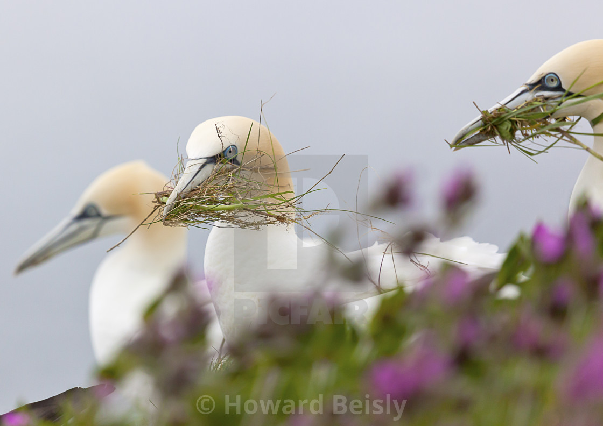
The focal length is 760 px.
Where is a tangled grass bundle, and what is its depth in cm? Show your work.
Position in the image: (236, 198)
Edges: (154, 201), (326, 209)
Size in the image = √((326 - 154)² + (209 - 201)²) = 172 px
True size ≈ 19.7 cm
Depth = focal length · true size / size in the image = 760 · 19.7 / 172 = 87.0 cm
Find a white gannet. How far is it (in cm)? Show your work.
Position in the image: (280, 243)
Edges: (174, 190), (492, 270)
Size in the image = √((492 - 174)² + (270 - 190)²) = 328 px
True size ≈ 38.9 cm
Depth = focal length · true size / size in the image = 760 · 38.9 / 328 = 90.1 cm
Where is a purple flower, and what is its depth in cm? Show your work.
Position in the image: (409, 371)
Edges: (372, 386), (448, 357)
Size in the image = √((448 - 372)² + (386 - 357)²) = 81 px
True size ≈ 4.5 cm
Depth = focal length · true size / size in the image = 760 · 4.5 / 81 = 42.2 cm
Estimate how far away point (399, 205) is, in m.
0.57
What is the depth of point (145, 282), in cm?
129.0
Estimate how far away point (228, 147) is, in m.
0.87
